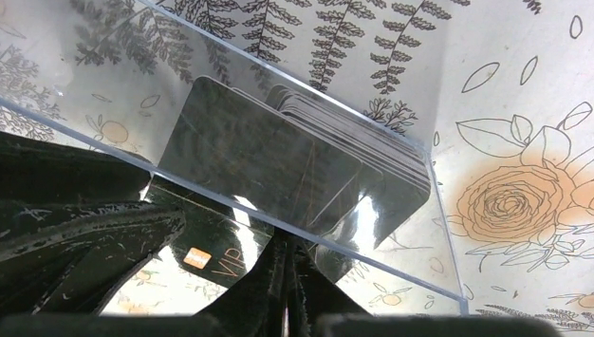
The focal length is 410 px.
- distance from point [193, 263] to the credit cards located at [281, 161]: 6.9 cm.
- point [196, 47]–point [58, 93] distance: 5.8 cm.
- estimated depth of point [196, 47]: 13.0 cm.
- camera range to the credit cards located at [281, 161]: 11.9 cm.
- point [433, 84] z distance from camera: 13.0 cm.
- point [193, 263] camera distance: 16.2 cm.
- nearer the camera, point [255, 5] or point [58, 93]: Point [255, 5].
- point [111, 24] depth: 12.9 cm.
